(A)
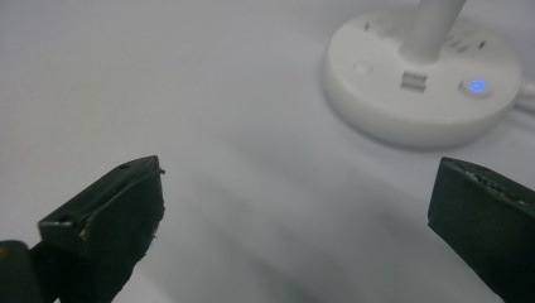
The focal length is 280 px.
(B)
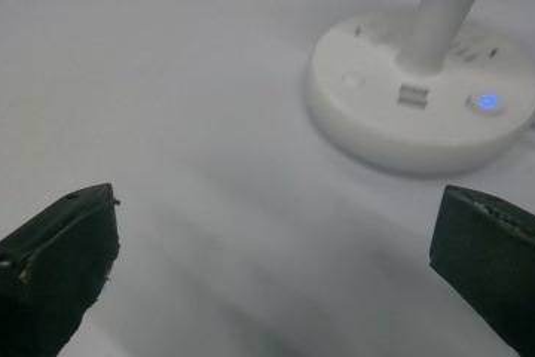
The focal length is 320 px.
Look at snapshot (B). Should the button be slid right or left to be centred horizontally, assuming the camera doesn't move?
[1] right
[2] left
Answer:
[2]
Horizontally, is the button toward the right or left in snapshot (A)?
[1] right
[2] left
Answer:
[1]
